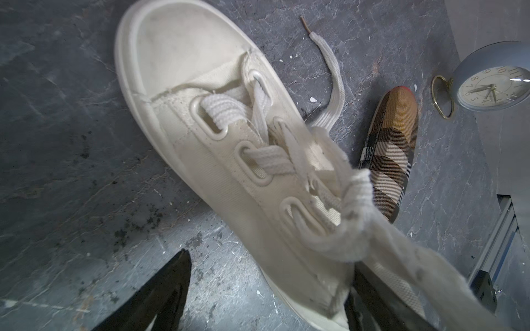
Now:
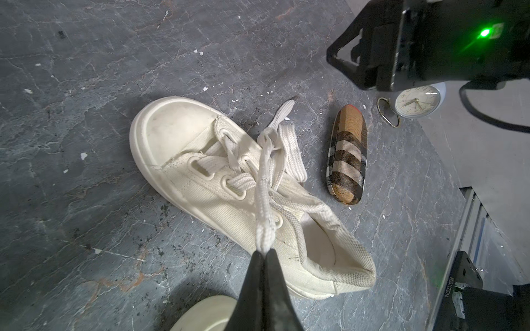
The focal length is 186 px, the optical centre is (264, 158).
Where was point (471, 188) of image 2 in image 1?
[509, 197]
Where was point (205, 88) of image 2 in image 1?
hidden
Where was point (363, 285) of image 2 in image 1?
out of view
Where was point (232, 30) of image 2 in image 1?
out of view
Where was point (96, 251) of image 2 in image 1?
[7, 303]
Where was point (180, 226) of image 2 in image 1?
[146, 260]
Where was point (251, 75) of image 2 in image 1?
[268, 25]
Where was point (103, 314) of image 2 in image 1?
out of view
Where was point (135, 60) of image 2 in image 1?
out of view
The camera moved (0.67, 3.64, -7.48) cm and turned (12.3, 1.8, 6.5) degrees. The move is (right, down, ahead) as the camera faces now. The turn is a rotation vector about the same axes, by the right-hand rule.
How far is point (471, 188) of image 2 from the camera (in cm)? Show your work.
Same point in image 1: (509, 197)
Lens distortion: small
Corrected for the turn = (509, 197) rotated by (-12.3, -1.8, -6.5) degrees = (511, 210)
Shift in x = 511 - 471 = 40 px
Pixels from centre = 511 - 264 = 247 px
Depth = (focal length * move right - pixels from centre * move ahead) / shift = (186 * 0.67 - 247 * (-7.48)) / 40 = (124.62 - (-1847.56)) / 40 = 1972.18 / 40 = 49.3 cm
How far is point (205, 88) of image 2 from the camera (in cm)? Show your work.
Same point in image 1: hidden, so can't triangulate
Estimated depth: about 23.7 cm
